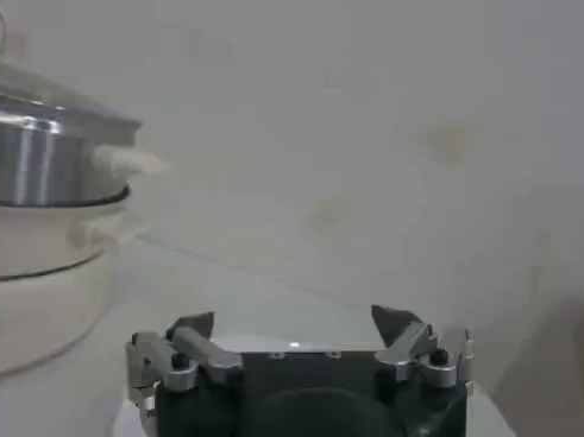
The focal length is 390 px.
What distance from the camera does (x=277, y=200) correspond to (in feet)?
2.229

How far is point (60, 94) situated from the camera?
1.015 ft

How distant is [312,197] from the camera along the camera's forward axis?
675 millimetres

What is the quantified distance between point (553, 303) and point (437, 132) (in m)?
0.363

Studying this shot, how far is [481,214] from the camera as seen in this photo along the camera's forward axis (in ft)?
2.168

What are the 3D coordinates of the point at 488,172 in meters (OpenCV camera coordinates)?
(0.322, -0.075, 0.648)

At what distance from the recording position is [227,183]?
68.1 cm

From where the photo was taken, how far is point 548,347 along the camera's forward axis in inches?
27.43

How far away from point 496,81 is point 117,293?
2.118 ft

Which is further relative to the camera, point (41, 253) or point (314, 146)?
point (314, 146)

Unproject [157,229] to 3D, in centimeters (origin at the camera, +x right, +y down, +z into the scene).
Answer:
(-24.8, 2.1, 70.4)

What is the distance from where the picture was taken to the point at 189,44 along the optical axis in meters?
0.658

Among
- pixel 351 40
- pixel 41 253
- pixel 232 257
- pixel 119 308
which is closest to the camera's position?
pixel 41 253

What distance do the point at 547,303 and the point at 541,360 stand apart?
109 millimetres

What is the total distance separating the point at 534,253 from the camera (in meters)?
0.668

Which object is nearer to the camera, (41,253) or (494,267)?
(41,253)

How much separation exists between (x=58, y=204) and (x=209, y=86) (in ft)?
1.437
